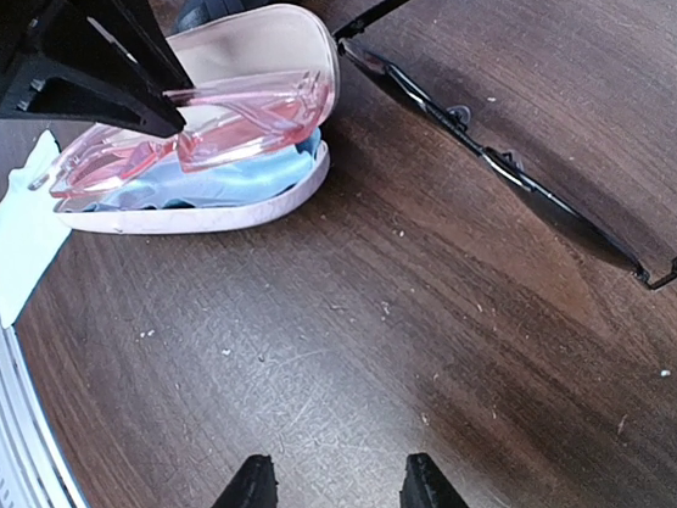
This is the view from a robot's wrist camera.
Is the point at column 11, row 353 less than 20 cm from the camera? no
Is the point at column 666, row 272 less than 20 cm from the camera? yes
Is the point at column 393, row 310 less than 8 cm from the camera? no
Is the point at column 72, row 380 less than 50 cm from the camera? yes
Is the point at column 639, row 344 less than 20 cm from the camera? yes
